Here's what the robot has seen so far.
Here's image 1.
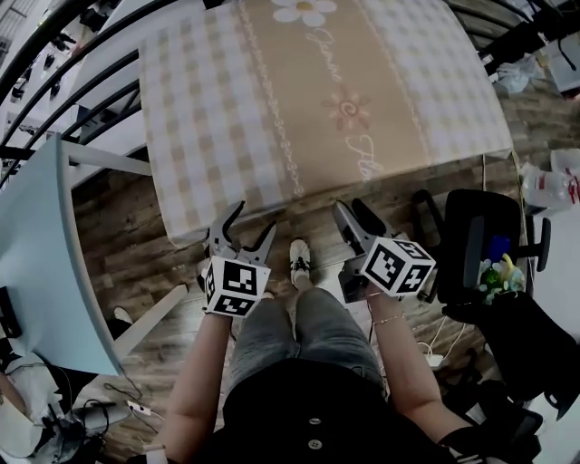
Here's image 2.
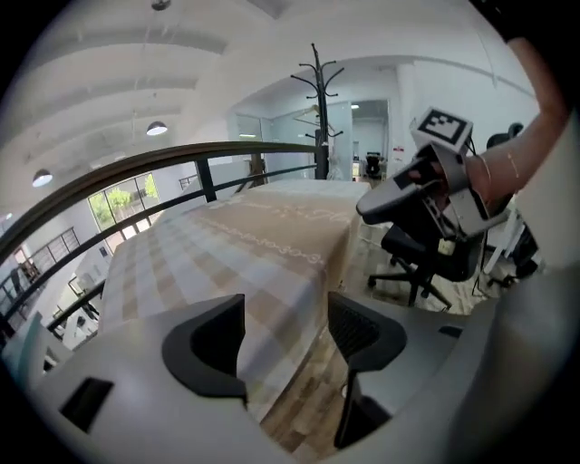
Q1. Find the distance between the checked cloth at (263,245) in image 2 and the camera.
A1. 23.2 cm

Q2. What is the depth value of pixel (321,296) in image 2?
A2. 18.6 cm

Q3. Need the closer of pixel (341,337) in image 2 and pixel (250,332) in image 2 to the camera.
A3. pixel (341,337) in image 2

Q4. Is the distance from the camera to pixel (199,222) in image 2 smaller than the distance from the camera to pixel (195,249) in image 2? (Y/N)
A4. N

